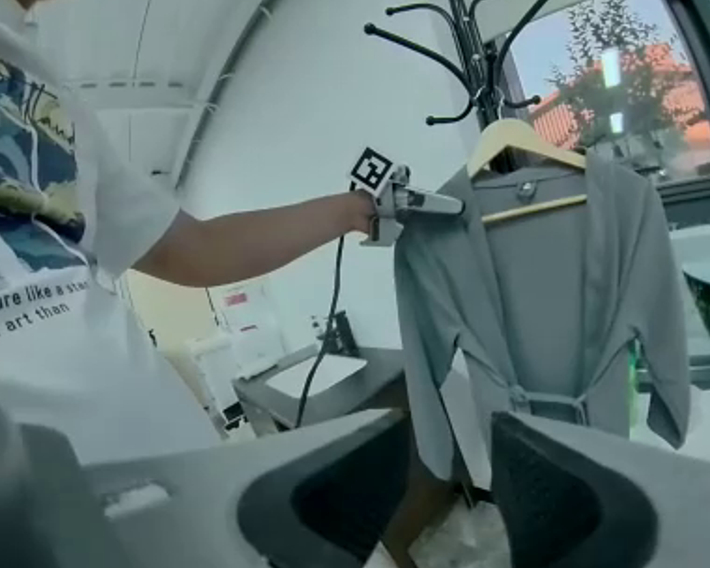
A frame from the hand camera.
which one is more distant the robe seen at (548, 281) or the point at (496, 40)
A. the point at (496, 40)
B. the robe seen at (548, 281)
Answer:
A
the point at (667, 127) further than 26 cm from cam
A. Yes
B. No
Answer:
A
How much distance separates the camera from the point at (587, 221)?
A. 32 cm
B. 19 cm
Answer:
A
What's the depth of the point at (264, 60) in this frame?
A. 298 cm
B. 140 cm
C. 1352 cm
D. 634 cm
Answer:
B
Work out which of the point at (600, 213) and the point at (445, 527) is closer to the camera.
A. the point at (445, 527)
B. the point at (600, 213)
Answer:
B
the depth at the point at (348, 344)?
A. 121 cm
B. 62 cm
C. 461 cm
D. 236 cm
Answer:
A
